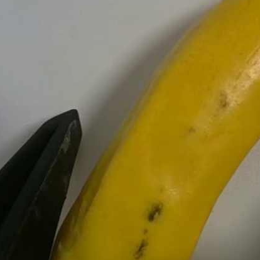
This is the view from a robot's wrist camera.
Find the distance between the banana at x=199, y=149 and the spot at pixel x=97, y=227. Tell me briefly.
Roughly 30 mm.
Find the distance between the spot at pixel x=171, y=26 and the spot at pixel x=226, y=43. Tell me briefly.
Roughly 50 mm.
Find the distance between the spot at pixel x=252, y=117 and the spot at pixel x=257, y=24. Tell me briefly.
Roughly 23 mm.
Find the distance between the spot at pixel x=229, y=249 and the spot at pixel x=195, y=191. Tell me briefly.
Roughly 48 mm.
